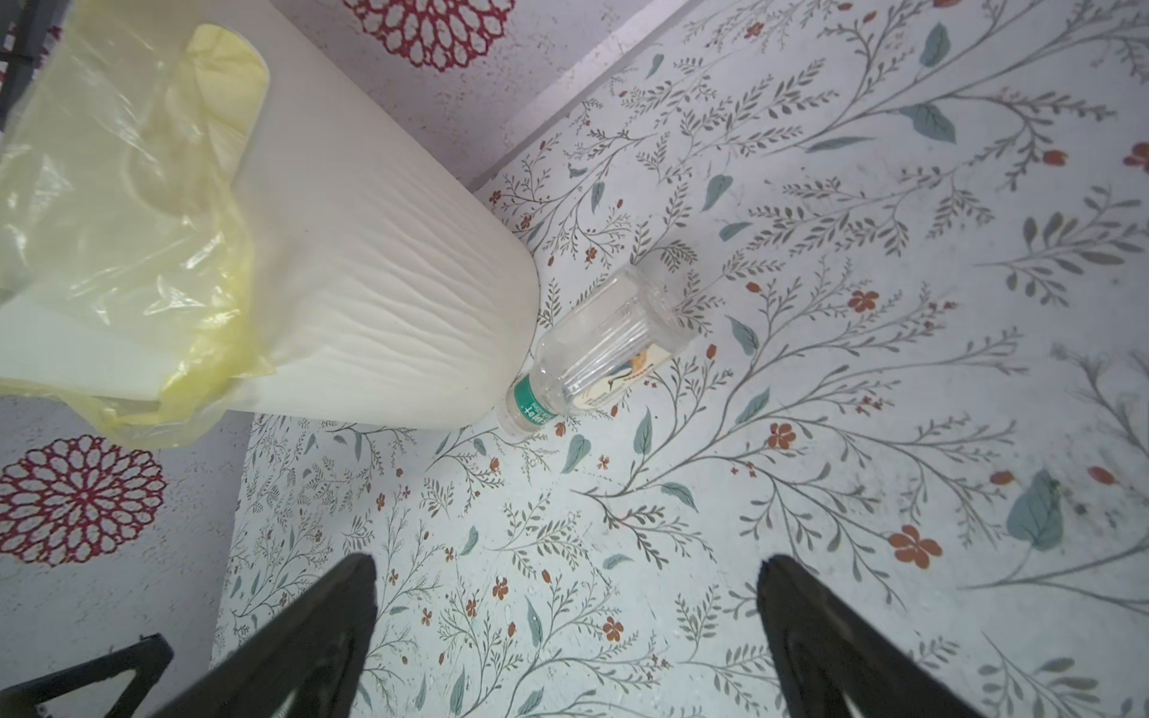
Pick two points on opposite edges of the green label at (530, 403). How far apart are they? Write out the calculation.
Actual size ~ 3.7 cm
Edge pixels: (517, 383), (544, 423)
Apparent size = sqrt((544 - 517)**2 + (423 - 383)**2) = 48 px
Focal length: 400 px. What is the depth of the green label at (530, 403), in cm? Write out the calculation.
Distance = focal length * actual size / apparent size = 400 * 3.7 / 48 = 30.8 cm
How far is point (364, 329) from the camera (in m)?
0.259
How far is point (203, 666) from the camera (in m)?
0.610
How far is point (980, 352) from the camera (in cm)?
20.6
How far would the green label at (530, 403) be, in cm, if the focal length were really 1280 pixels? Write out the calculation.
Distance = focal length * actual size / apparent size = 1280 * 3.7 / 48 = 98.7 cm
